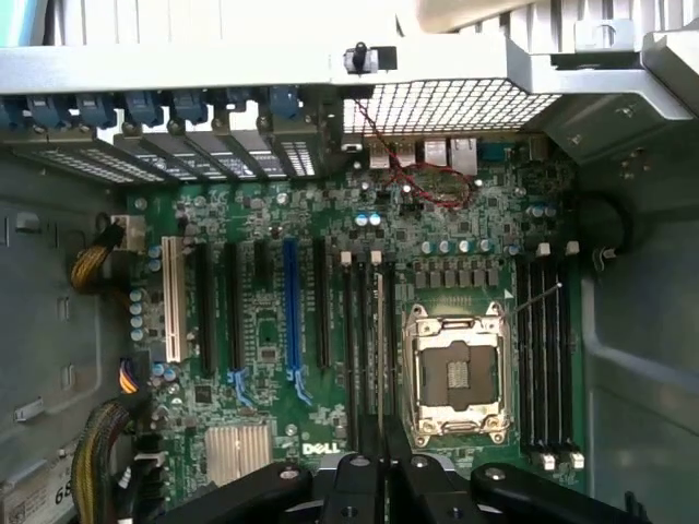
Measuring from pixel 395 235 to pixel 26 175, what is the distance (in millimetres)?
220

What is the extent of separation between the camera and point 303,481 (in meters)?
0.098

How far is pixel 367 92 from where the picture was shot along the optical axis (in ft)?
0.570

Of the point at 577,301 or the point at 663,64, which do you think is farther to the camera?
the point at 577,301

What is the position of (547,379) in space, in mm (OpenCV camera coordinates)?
(144, 81, 309)

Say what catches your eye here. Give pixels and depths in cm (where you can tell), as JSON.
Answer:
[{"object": "ram", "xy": [379, 340]}, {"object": "socket", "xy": [458, 377], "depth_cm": 30.9}]

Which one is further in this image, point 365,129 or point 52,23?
point 52,23

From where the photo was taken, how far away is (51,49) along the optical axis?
15.3 cm

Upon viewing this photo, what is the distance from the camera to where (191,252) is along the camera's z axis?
301mm

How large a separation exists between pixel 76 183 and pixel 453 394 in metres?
0.284

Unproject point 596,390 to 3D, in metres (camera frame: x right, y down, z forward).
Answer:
(0.174, 0.086, 0.298)

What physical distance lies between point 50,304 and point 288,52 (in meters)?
0.190

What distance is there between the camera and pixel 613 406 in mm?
281

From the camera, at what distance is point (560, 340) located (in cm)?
30.9

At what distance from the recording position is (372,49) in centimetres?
15.7

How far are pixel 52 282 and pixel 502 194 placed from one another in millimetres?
292

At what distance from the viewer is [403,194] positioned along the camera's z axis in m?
0.303
